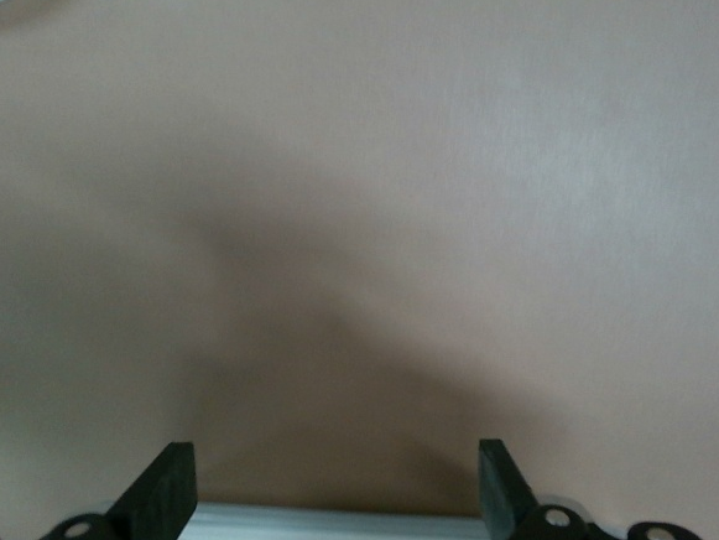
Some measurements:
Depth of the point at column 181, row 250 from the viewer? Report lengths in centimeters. 26.6 cm
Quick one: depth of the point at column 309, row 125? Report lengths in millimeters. 244 mm
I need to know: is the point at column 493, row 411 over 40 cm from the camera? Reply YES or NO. NO
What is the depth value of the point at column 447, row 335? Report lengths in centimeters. 25.9 cm
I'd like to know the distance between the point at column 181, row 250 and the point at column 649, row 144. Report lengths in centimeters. 24.7 cm
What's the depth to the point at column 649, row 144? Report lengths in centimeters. 22.8 cm
